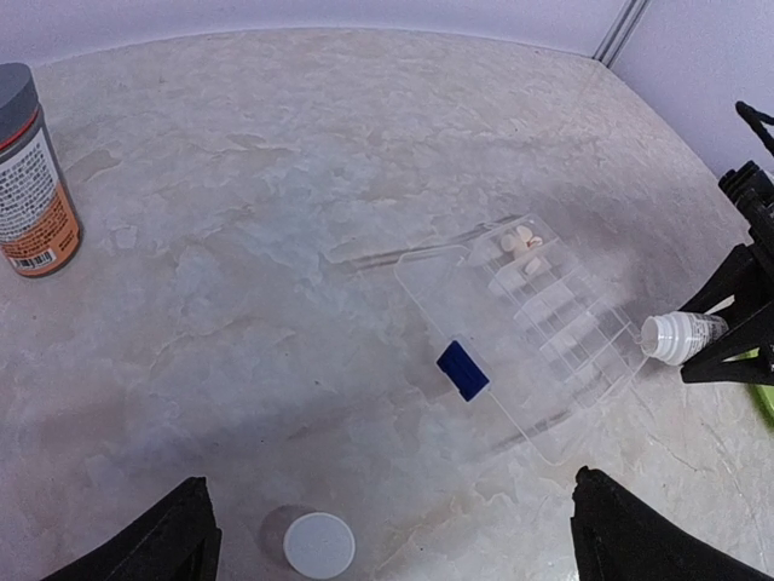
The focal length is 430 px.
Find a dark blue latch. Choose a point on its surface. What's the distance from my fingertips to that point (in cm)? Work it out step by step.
Where the fingertips would meet: pixel (393, 502), depth ≈ 9.4 cm
Dark blue latch: pixel (462, 369), depth ≈ 19.1 cm
Ahead = object depth − fingertip depth = 19.1 − 9.4 = 9.7 cm
Right of the fingertips ≈ 3.3 cm
Down from the fingertips ≈ -1.5 cm
Distance = √(ahead² + right² + down²) = √(9.7² + 3.3² + (-1.5)²) = 10.4 cm
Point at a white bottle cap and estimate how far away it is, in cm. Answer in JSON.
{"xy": [319, 544], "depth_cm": 15.8}
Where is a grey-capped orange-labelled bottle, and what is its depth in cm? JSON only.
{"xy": [30, 182], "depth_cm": 14.3}
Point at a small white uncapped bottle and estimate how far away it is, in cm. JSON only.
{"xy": [680, 337], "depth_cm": 21.2}
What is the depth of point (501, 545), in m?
0.174
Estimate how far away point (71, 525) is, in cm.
12.9
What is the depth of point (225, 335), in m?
0.200
